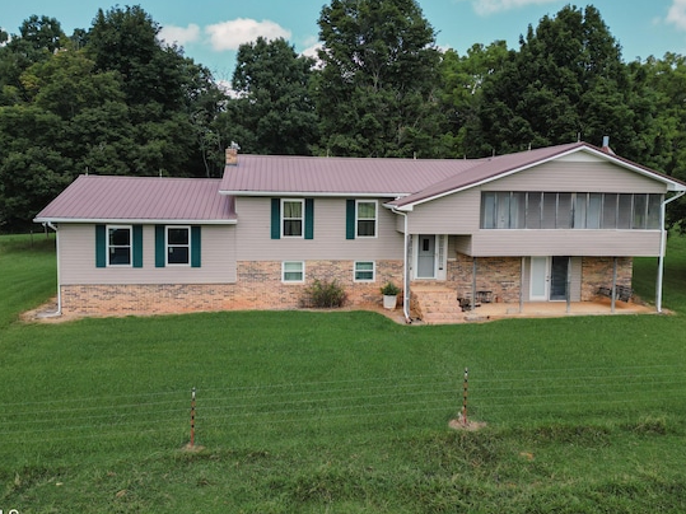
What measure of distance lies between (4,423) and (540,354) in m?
10.9

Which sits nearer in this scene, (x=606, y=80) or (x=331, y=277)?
(x=331, y=277)

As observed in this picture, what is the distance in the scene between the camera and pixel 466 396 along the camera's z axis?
8332 millimetres

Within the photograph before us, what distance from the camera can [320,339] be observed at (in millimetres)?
12717

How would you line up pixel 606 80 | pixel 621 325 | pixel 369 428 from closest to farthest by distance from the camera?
pixel 369 428 < pixel 621 325 < pixel 606 80

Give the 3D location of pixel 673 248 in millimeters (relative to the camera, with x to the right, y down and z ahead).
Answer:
(21564, -547, 31260)

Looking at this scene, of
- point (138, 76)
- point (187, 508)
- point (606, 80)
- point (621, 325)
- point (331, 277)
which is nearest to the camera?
point (187, 508)

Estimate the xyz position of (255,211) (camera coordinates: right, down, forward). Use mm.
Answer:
(-2991, -1548, 16555)

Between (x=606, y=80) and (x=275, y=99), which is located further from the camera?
(x=275, y=99)

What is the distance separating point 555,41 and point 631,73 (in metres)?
6.29

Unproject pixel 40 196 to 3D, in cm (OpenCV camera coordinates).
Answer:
(-1809, -363, 2920)

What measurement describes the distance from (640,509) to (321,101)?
106 ft

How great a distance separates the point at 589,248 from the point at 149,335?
45.8ft

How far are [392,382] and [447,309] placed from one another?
6.01 meters

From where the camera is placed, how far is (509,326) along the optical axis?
14.2 m

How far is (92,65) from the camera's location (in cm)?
3284

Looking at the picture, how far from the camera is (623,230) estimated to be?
16.1m

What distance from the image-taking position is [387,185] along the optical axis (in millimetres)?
17468

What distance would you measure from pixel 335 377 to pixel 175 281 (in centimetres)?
822

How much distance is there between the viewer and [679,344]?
492 inches

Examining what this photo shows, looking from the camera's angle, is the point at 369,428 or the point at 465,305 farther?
the point at 465,305

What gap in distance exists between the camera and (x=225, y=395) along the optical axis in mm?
9330

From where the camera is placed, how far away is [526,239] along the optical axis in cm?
1582
